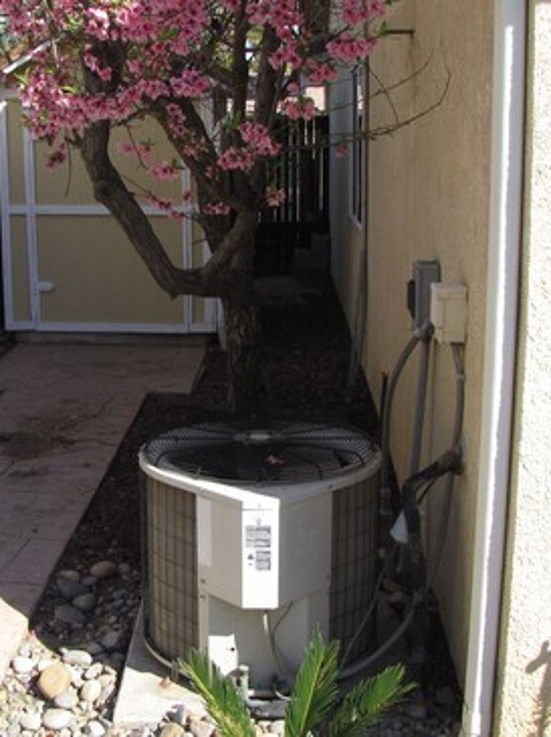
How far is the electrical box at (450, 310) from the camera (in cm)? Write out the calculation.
Opposite edges: (448, 283), (448, 344)
True size ≈ 21.9 cm
Size in the image = 344 - 283 = 61 px
Focal length ≈ 1250 px
Depth = focal length * true size / size in the image = 1250 * 21.9 / 61 = 448.8 cm
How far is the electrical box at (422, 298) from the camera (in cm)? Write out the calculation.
Opposite edges: (428, 259), (417, 328)
True size ≈ 29.0 cm
Size in the image = sqrt((428 - 417)^2 + (328 - 259)^2) = 70 px
Depth = focal length * true size / size in the image = 1250 * 29.0 / 70 = 517.9 cm
